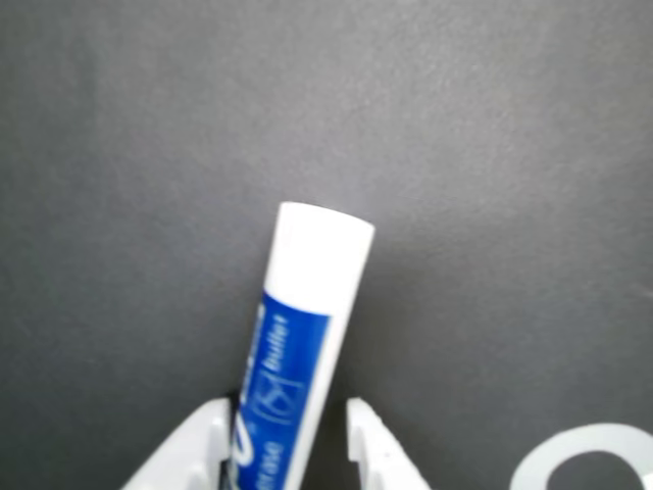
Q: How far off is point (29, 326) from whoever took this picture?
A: It's 9.0 cm away.
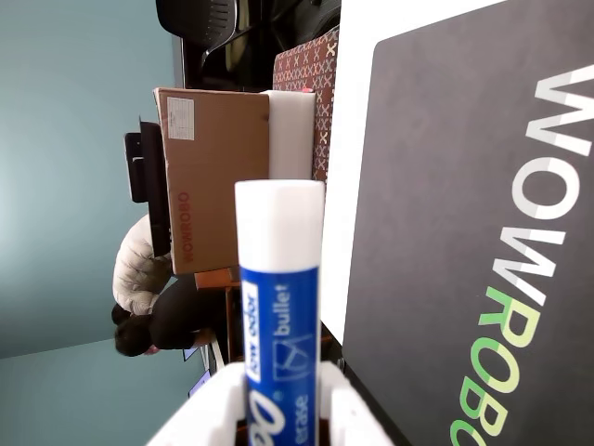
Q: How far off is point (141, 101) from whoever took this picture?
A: It's 204.9 cm away.
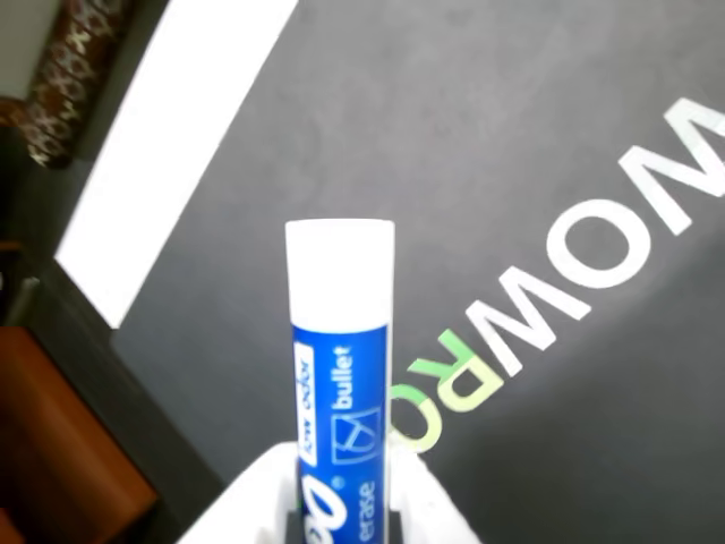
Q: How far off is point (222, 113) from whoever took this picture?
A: It's 23.8 cm away.
